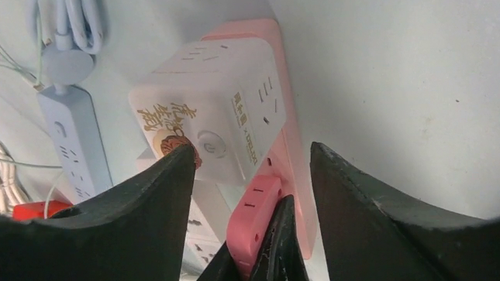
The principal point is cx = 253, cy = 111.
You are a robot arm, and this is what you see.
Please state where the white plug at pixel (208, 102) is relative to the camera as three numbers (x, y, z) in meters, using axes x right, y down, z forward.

[-0.019, -0.004, 0.139]

